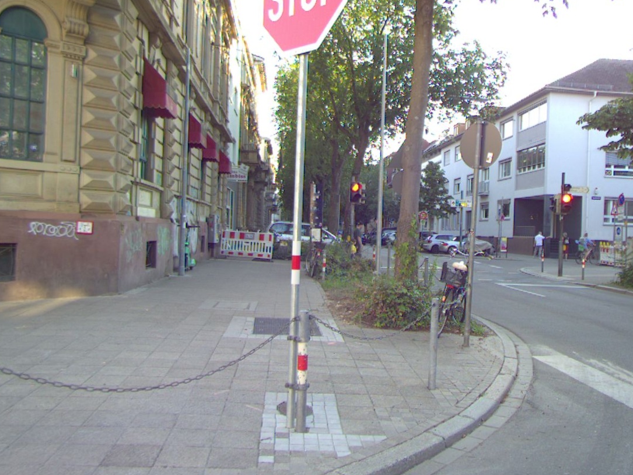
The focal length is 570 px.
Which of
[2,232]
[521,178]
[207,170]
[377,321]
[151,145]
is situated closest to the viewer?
[377,321]

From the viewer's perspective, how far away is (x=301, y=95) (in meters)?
4.11

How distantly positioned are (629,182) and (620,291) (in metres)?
24.9

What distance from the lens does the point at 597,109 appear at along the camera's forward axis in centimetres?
1605

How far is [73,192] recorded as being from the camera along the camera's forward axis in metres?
9.43

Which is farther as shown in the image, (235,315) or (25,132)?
(25,132)

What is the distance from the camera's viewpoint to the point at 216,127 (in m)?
23.9

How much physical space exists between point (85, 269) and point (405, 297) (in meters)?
5.16

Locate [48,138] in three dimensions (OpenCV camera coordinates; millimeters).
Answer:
(-4133, -1475, 9220)

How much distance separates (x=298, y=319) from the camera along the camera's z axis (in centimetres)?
818

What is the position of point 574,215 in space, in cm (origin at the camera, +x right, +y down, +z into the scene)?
(1735, -139, 3727)

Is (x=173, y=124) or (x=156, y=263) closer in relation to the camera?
(x=156, y=263)

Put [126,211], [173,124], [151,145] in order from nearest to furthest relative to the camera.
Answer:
[126,211] < [151,145] < [173,124]

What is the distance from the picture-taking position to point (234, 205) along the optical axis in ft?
118

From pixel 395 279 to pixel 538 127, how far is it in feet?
109

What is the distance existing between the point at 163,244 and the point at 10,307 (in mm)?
5644

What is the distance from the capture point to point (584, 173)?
3671 cm

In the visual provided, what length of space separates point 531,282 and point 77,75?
45.4 ft

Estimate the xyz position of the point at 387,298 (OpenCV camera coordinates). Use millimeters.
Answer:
(1038, 848, 8268)

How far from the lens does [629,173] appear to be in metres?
37.1

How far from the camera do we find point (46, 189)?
30.3 feet

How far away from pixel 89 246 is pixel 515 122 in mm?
38241

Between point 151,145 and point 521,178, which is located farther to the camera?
point 521,178
